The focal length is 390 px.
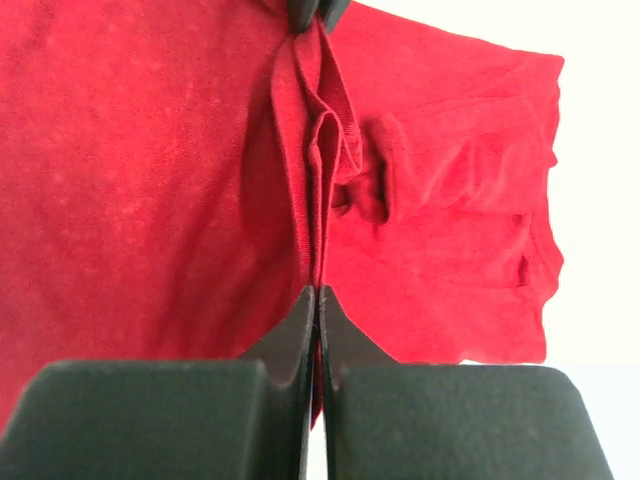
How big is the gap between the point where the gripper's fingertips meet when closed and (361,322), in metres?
0.114

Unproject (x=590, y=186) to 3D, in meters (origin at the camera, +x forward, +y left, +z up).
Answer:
(0.376, -0.260, 0.056)

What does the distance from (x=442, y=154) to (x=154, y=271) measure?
0.640 ft

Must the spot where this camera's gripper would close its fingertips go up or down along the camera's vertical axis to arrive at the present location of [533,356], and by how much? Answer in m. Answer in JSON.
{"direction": "down", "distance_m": 0.075}

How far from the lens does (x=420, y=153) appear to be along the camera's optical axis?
25.5 centimetres

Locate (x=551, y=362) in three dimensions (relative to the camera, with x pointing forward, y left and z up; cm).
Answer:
(38.3, -22.7, -11.6)

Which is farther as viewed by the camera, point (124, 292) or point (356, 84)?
point (356, 84)

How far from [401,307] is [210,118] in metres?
0.170

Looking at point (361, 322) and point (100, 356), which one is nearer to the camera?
point (100, 356)

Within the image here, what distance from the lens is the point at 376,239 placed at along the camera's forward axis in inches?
10.12

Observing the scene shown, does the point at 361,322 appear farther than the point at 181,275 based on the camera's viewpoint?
Yes

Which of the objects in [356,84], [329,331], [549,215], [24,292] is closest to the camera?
[329,331]

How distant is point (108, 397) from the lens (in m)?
0.032

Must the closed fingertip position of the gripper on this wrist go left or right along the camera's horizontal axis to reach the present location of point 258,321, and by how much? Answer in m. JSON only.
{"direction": "left", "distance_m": 0.026}

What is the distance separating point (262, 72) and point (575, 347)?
1.273ft

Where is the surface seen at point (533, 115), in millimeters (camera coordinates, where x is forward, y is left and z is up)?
(330, -180, 109)

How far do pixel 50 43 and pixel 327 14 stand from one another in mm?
114

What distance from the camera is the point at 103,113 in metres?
0.166

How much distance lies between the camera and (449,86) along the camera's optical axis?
29.7 cm

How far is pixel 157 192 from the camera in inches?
6.86

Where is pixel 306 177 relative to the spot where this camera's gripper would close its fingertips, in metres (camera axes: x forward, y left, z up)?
(0.006, 0.004, 0.046)

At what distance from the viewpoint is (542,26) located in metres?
0.374

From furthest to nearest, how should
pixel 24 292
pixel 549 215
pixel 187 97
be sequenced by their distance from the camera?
pixel 549 215
pixel 187 97
pixel 24 292

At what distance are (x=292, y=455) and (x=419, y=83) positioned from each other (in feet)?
0.911

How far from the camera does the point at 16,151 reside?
6.03 inches

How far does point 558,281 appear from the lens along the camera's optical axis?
36.1cm

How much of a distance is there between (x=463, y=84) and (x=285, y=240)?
217mm
